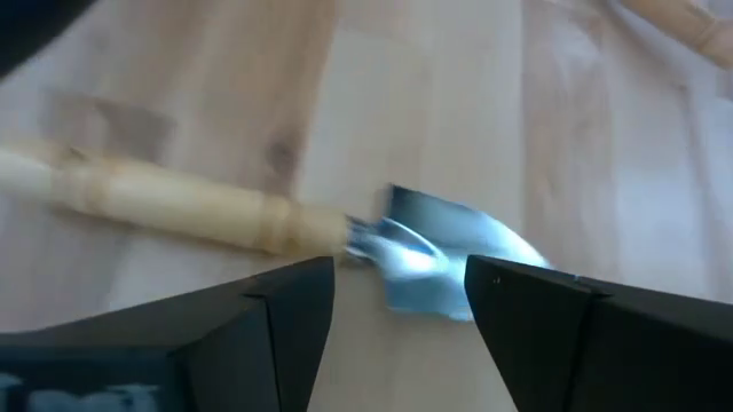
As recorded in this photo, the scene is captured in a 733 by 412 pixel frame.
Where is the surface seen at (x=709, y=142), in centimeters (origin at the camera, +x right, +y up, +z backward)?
(16.9, 3.3, -18.2)

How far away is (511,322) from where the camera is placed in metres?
0.078

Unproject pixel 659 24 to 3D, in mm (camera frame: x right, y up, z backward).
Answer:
(147, 94, -186)

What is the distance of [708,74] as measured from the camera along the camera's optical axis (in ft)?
0.651

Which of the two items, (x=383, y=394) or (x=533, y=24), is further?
(x=533, y=24)

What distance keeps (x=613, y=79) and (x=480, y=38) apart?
0.072 m

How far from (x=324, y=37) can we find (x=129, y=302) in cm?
11.9

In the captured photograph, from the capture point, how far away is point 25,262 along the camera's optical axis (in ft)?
0.342

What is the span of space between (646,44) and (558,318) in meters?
0.204

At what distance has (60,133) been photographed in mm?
117

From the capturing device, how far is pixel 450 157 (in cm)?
14.6

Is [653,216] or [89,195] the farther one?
[653,216]

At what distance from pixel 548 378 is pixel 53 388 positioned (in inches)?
2.75

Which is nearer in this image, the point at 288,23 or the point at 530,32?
the point at 288,23

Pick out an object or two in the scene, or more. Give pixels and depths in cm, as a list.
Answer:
- light wooden handle [173, 207]: 11.2 cm

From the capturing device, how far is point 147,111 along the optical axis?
0.412 ft

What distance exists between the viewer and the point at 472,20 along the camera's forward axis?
173 mm

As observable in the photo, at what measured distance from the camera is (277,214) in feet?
0.383
